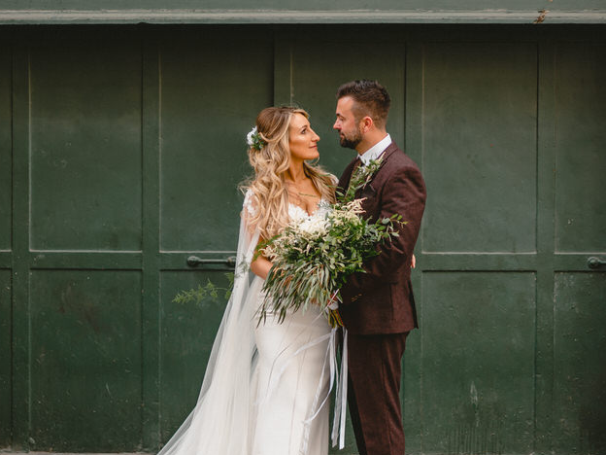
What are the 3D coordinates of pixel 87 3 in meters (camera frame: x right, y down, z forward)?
(-1.27, -1.32, 5.86)

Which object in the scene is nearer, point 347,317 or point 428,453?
point 347,317

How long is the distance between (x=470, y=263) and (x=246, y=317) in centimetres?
157

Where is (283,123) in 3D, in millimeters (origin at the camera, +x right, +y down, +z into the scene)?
(-103, -529, 5102)

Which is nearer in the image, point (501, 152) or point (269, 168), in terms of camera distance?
point (269, 168)

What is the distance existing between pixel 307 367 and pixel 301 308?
311 millimetres

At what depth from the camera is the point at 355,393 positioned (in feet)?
16.5

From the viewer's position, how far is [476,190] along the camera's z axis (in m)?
6.09

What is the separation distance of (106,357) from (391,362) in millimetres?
1972

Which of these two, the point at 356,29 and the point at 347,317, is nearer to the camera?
the point at 347,317

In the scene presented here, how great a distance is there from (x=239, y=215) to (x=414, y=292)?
1.16 meters

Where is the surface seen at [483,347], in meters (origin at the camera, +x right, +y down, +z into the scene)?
(1.09, 0.73, 6.07)

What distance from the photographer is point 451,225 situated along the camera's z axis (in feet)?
19.9

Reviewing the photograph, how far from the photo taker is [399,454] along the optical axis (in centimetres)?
498

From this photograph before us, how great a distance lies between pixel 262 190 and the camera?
504 centimetres

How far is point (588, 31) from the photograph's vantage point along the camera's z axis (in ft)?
19.8

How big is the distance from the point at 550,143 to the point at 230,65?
1.99m

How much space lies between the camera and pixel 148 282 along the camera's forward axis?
19.8ft

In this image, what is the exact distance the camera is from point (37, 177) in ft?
19.9

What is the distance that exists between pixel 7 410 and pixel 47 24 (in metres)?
2.36

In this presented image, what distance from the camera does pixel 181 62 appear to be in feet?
19.9
